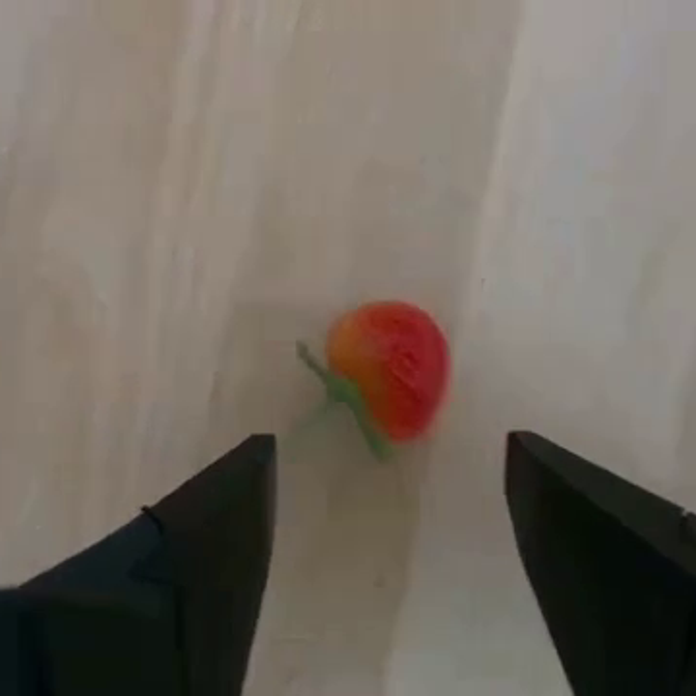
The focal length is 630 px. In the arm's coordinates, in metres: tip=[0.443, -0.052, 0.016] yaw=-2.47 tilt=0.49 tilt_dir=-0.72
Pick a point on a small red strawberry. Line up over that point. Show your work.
Small red strawberry: at (393, 368)
Spot straight below the gripper: (389, 452)
Gap right in the image: about 0.001 m
Gap up in the image: about 0.017 m
Image right, in the arm's axes = (cos(yaw), sin(yaw)) = (cos(-2.47), sin(-2.47)) = (-0.783, -0.622)
Image up, in the arm's axes = (-sin(yaw), cos(yaw)) = (0.622, -0.783)
Move = gap right * image right + gap up * image up = 0.001 * (-0.783, -0.622) + 0.017 * (0.622, -0.783) = (0.010, -0.014) m
New position = tip + move = (0.443, -0.052) + (0.010, -0.014) = (0.453, -0.066) m
Distance to move = sqrt(0.010^2 + (-0.014)^2) = 0.017 m
Lined up before the move (within 0.02 m)? 0.017 < 0.02, so yes
